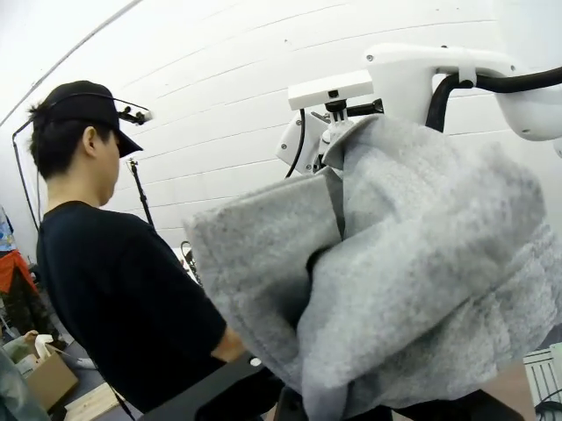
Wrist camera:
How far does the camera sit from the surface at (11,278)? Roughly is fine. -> approx. 2.0 meters
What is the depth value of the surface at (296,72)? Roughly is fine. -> approx. 1.6 meters
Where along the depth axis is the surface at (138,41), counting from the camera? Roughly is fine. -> approx. 1.8 meters
